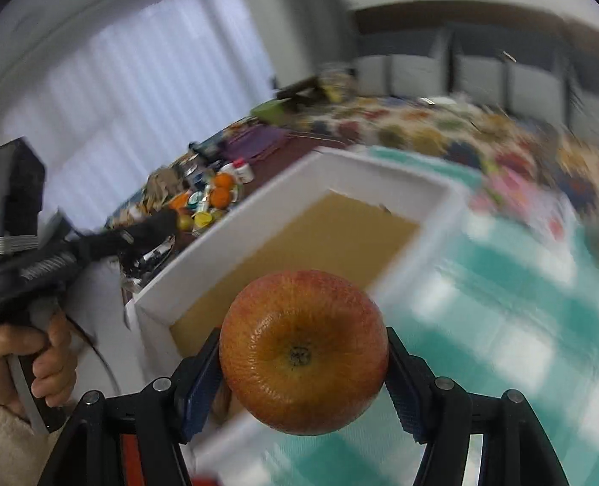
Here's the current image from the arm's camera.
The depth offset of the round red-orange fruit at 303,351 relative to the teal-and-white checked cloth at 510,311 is -17.6 centimeters.
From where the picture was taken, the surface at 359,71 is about 124.0 centimeters away.
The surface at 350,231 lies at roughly 45.8 centimeters from the camera.
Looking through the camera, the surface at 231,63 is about 239.0 centimeters away.
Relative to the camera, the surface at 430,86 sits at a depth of 100.0 centimeters.
